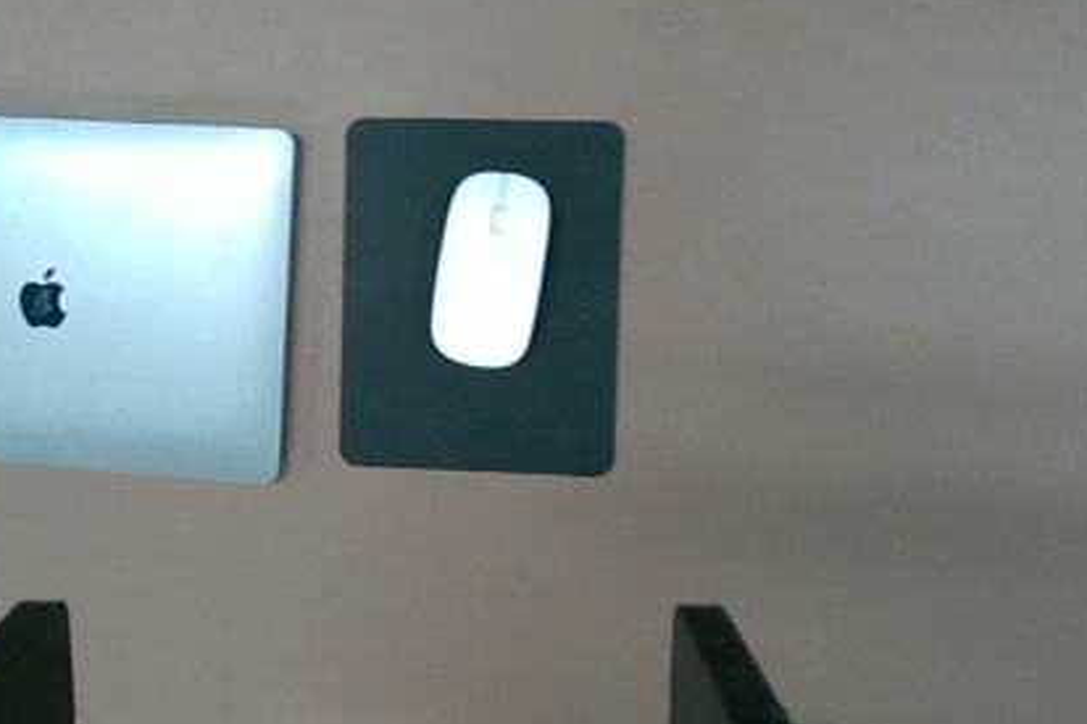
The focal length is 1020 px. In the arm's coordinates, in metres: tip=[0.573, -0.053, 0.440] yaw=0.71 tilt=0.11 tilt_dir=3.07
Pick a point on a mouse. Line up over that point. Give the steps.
Mouse: at (493, 248)
Where the gripper would land: (481, 370)
Error right in the picture ≈ 0.009 m
Error up in the picture ≈ 0.072 m
Picture right, in the arm's axes = (cos(yaw), sin(yaw)) = (cos(0.71), sin(0.71)) = (0.758, 0.652)
Picture up, in the arm's axes = (-sin(yaw), cos(yaw)) = (-0.652, 0.758)
Move = error right · picture right + error up · picture up = 0.009 · (0.758, 0.652) + 0.072 · (-0.652, 0.758) = (-0.040, 0.060) m
Goal = tip + move = (0.573, -0.053) + (-0.040, 0.060) = (0.533, 0.007) m
Length of the move = √((-0.040)² + 0.060²) = 0.072 m
Lined up to begin with (within 0.02 m)? 0.072 ≥ 0.02, so no
